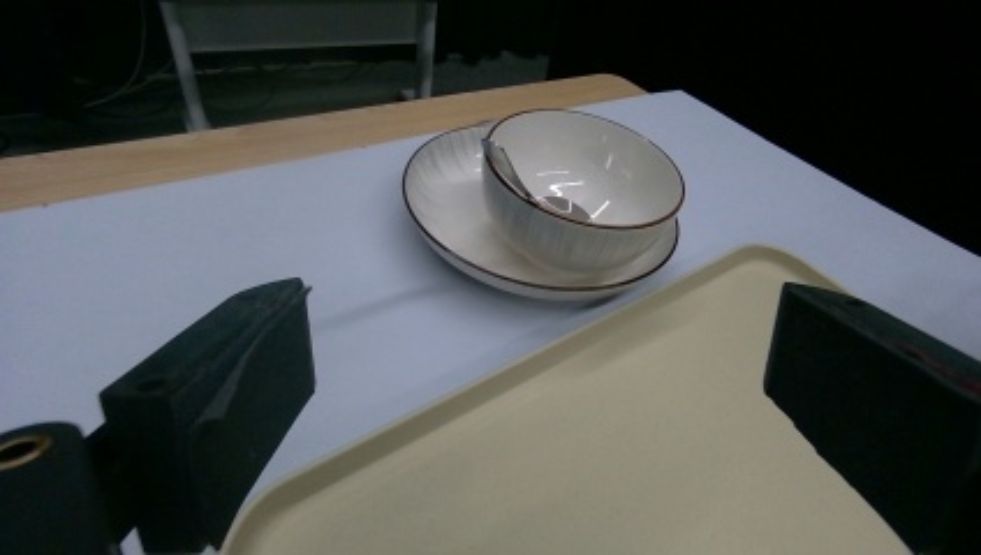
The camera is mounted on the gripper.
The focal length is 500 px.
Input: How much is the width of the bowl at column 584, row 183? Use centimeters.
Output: 11.2
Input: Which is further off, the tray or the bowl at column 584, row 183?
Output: bowl
